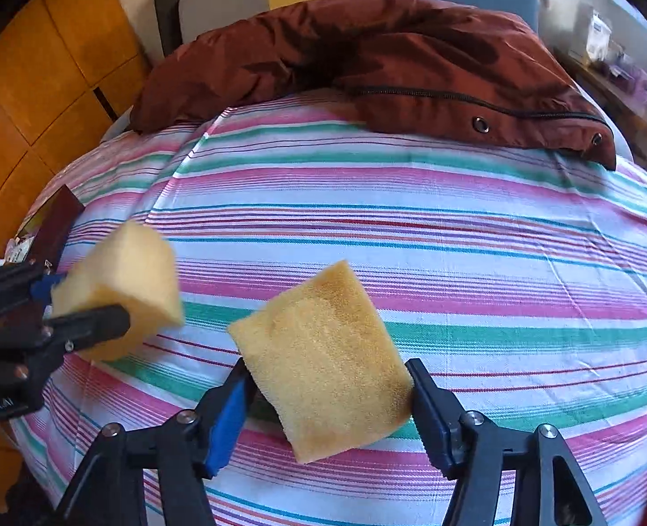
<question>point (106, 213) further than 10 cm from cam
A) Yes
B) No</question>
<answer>A</answer>
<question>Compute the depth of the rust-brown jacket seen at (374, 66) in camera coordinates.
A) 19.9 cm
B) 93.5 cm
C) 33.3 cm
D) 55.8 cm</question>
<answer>A</answer>
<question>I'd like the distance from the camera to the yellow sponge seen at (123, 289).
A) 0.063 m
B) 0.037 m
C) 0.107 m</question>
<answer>C</answer>
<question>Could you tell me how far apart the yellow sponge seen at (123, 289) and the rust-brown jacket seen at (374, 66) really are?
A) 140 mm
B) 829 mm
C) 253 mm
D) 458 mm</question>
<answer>C</answer>
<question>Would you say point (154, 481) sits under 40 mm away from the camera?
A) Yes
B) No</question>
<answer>B</answer>
